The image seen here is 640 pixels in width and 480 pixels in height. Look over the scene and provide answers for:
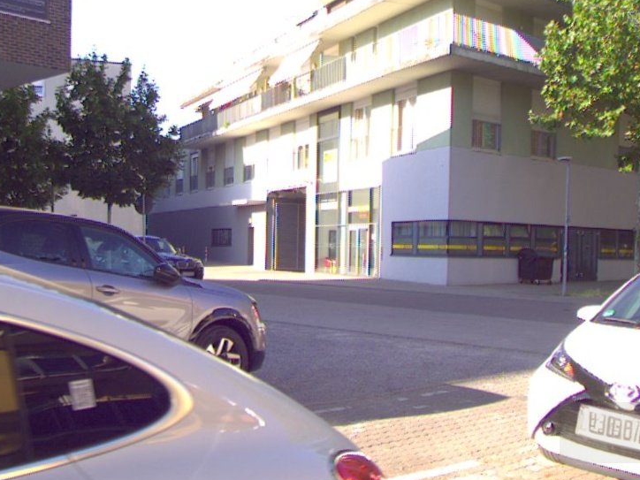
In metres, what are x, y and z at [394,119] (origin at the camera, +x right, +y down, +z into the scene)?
(3.09, -4.91, 38.04)

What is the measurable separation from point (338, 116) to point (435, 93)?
35.0 ft

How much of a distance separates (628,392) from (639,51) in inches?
1102

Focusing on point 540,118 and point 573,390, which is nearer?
point 573,390

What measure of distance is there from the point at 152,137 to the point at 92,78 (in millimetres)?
3337

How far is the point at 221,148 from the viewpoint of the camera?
58038mm

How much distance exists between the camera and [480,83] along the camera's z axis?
116ft

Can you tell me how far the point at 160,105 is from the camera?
29.0 m

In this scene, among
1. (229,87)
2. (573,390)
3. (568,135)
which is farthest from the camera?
(229,87)

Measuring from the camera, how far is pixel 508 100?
3653cm

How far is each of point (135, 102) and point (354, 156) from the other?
1657 cm

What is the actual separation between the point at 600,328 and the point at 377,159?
3316cm

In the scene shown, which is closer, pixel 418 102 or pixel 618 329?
pixel 618 329

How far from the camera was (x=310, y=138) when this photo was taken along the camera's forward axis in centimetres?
4541

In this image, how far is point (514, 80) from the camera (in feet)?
121

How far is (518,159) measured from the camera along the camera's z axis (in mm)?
37164

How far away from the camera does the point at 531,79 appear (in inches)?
1462

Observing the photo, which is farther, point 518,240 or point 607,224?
point 607,224

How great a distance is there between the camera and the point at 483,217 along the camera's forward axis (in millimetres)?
35573

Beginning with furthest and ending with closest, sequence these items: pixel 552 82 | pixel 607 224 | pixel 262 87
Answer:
pixel 262 87 > pixel 607 224 > pixel 552 82

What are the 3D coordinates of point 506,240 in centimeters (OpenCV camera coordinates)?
(742, 3, 3652)

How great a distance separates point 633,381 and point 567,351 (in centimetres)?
70

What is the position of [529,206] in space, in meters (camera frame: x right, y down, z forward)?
(8.60, -1.34, 37.76)
